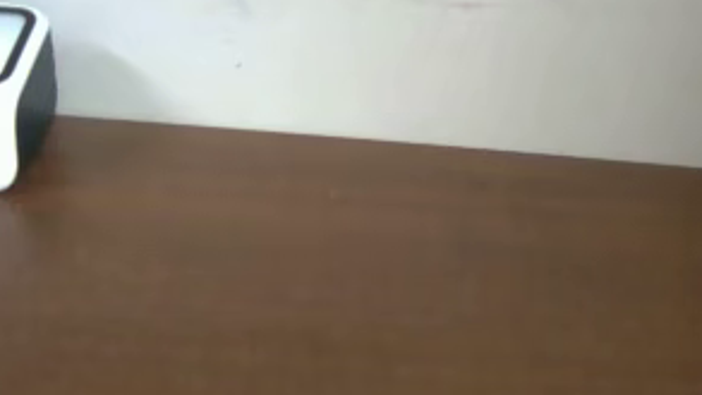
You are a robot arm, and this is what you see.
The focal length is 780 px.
farthest of the spot at pixel [442, 331] and the spot at pixel [592, 108]:
the spot at pixel [592, 108]
farthest of the spot at pixel [291, 128] and the spot at pixel [49, 219]:
the spot at pixel [291, 128]
farthest of the spot at pixel [662, 190] and the spot at pixel [310, 345]:
the spot at pixel [662, 190]
